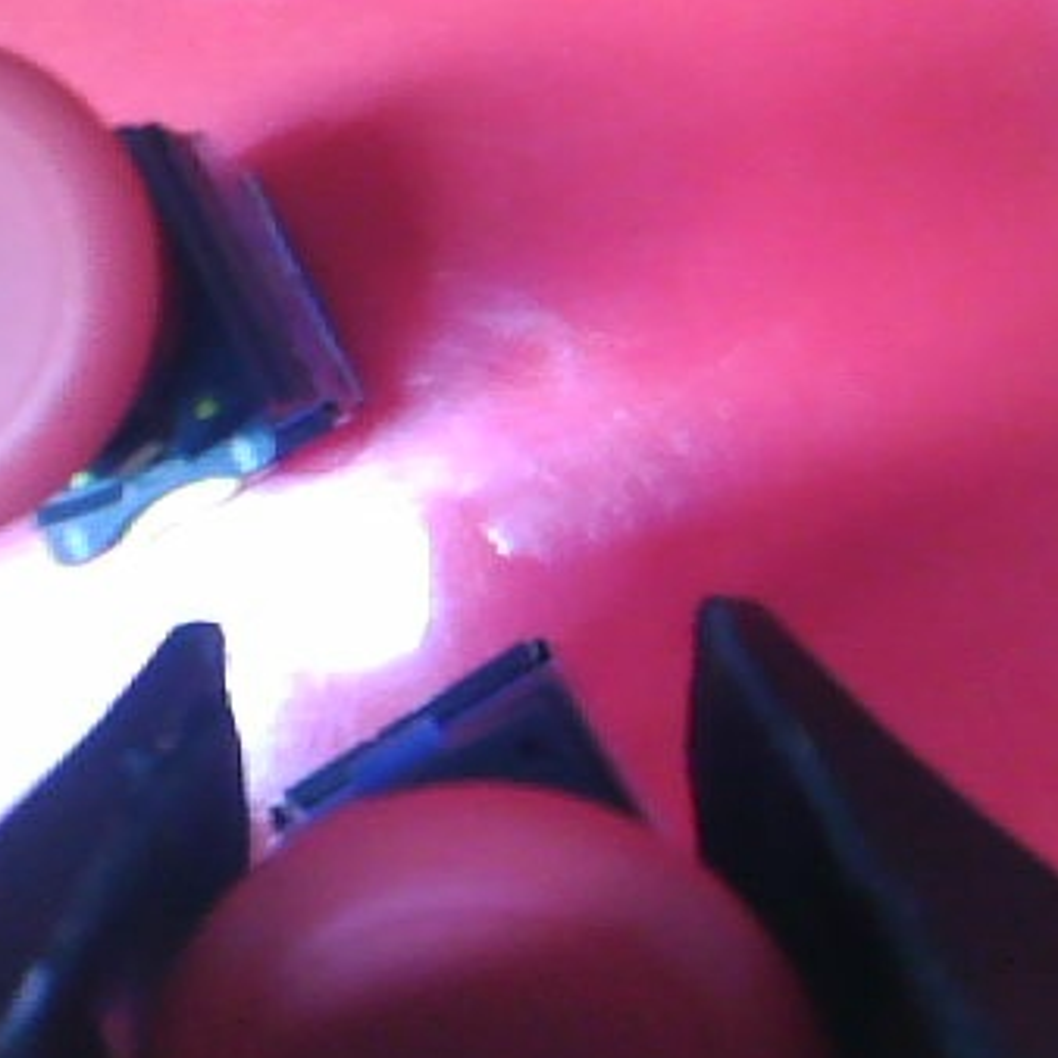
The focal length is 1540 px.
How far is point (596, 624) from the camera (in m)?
0.176
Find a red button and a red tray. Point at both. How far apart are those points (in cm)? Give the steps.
Red button: pixel (464, 946), depth ≈ 8.1 cm
Red tray: pixel (871, 67), depth ≈ 17.7 cm
Difference in the image plane ≈ 7.7 cm
Depth difference = 17.7 − 8.1 = 9.6 cm
Distance = √(difference in the image plane² + depth difference²) = √(7.7² + 9.6²) = 12.3 cm
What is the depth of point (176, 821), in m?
0.087
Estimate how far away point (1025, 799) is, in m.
0.168
